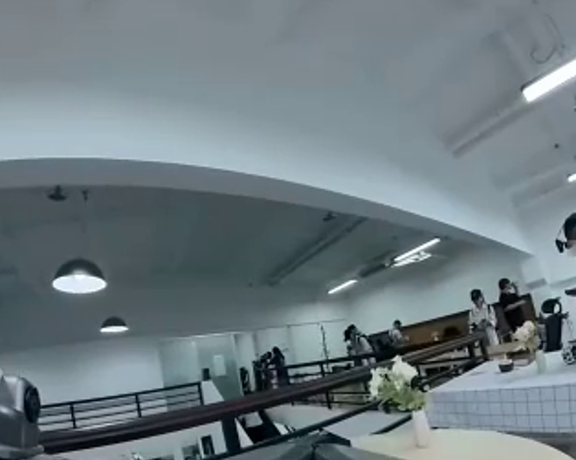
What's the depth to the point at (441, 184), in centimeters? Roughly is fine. Estimated at 284 cm.
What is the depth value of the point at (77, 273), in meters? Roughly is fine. Depth: 2.23 m.
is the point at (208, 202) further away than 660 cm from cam No
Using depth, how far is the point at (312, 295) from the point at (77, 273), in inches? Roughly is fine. 202 in or so.
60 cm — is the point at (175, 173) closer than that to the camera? No
